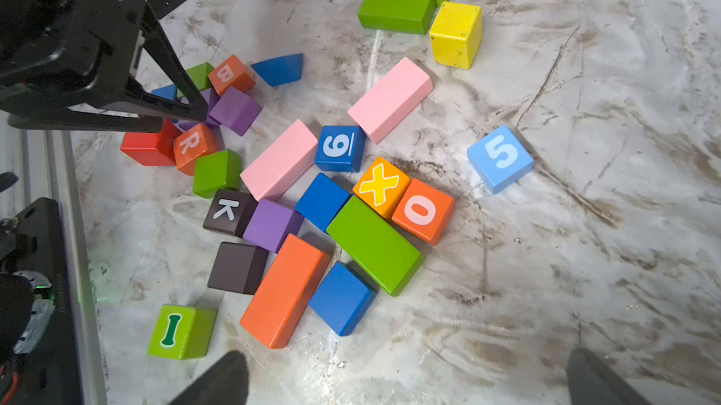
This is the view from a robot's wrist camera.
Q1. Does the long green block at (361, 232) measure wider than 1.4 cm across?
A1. yes

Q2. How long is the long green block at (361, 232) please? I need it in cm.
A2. 6.1

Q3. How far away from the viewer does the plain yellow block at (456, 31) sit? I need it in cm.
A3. 22.6

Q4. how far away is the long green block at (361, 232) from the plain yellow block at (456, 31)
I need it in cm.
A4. 14.1

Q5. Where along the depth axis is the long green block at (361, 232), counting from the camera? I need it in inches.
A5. 8.1

